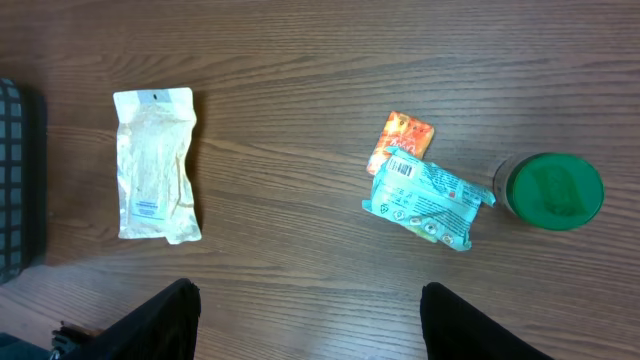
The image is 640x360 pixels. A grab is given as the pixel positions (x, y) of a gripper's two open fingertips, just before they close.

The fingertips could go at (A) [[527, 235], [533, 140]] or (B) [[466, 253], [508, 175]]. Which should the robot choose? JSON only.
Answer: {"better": "A", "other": "finger_hits_object"}

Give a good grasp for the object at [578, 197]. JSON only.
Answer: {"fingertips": [[528, 233], [556, 143]]}

